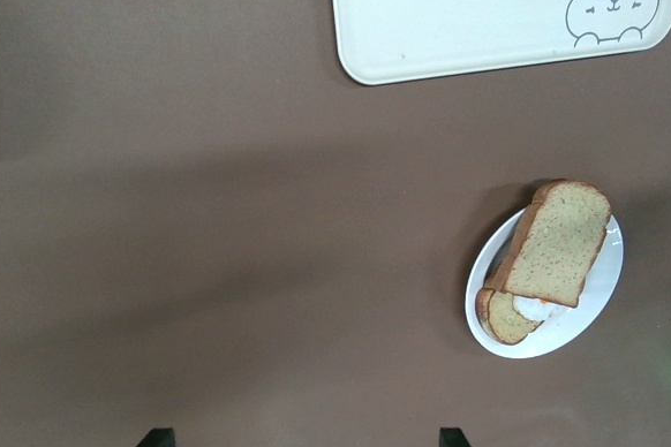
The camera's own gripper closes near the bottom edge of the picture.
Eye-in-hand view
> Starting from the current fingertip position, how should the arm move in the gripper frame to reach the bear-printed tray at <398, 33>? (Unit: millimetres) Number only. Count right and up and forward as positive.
(68, 262, 281)
